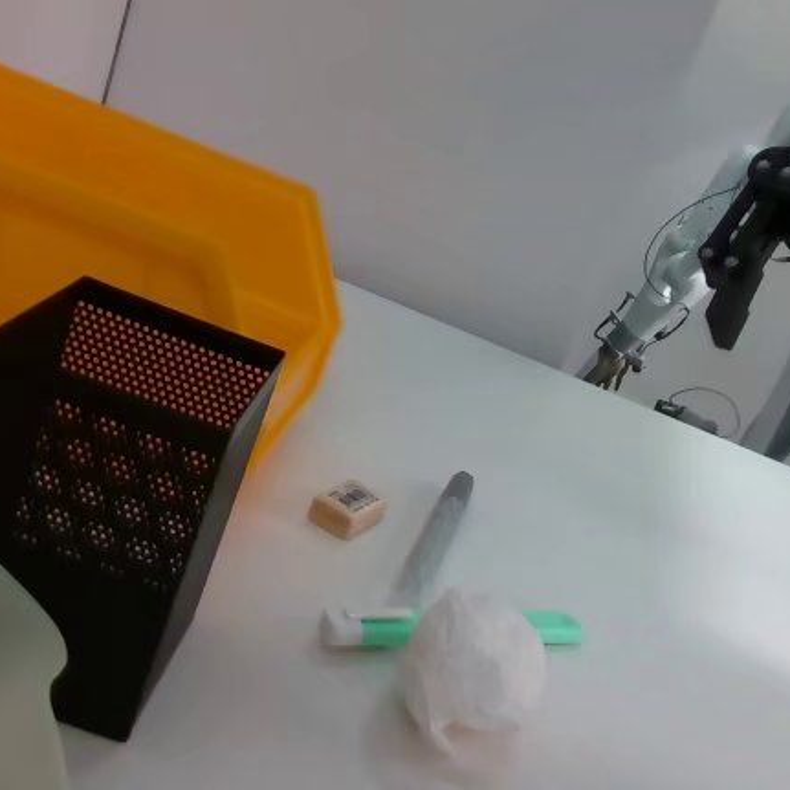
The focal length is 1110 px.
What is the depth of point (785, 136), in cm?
208.5
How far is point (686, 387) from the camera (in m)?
2.492
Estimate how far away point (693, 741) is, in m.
0.448
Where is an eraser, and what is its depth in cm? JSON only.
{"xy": [351, 506], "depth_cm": 49.8}
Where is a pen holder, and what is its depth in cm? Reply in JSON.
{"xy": [116, 409], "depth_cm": 30.6}
